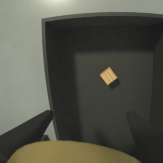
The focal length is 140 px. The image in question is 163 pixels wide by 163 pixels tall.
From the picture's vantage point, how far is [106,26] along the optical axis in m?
0.210

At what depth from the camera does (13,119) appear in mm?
283

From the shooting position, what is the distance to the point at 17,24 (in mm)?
232

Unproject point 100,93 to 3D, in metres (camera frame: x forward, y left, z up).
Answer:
(0.239, -0.033, -0.022)

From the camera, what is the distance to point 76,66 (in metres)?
0.233

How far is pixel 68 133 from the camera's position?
0.251 metres

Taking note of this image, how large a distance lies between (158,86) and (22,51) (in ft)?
0.809

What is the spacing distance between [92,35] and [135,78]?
0.337 feet

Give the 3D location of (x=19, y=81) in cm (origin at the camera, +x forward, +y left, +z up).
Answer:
(25.8, 12.4, 0.0)

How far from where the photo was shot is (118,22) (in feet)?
0.598

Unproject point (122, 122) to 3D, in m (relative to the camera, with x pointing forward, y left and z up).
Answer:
(0.246, -0.077, -0.078)

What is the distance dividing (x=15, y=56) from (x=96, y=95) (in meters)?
0.172

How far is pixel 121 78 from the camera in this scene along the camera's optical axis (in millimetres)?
227

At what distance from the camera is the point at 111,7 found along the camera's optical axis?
0.670 ft

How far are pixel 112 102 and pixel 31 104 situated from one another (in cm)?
15.9

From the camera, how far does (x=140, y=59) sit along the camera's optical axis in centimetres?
21.5
